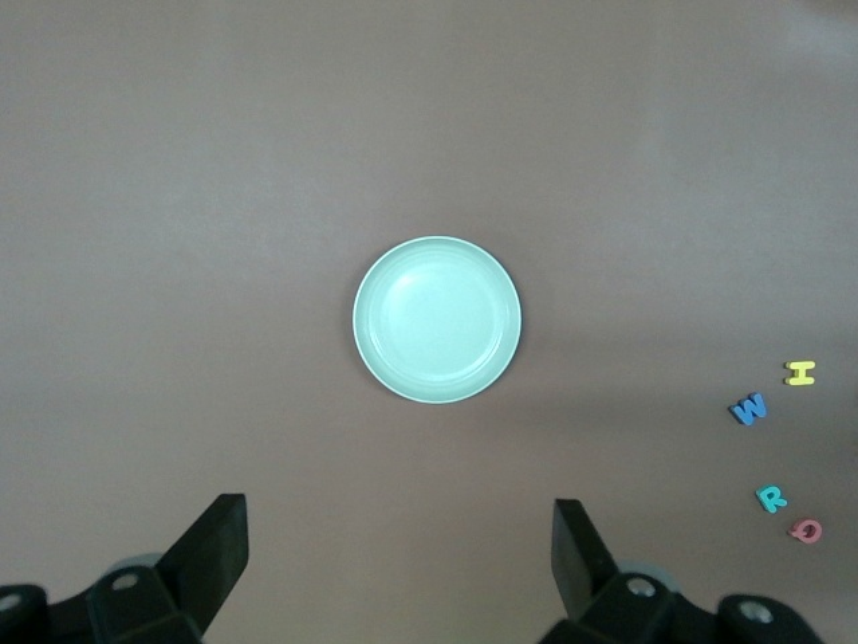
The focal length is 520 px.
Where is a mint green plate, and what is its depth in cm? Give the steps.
Position in the image: (436, 302)
Endpoints: (353, 319), (520, 319)
Size in the image = 520 - 353 = 167 px
Real size: about 19.9 cm
Distance = focal length * real size / size in the image = 520 * 19.9 / 167 = 62.0 cm
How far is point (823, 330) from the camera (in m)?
0.655
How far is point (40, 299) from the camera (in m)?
0.631
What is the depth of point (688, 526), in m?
0.679
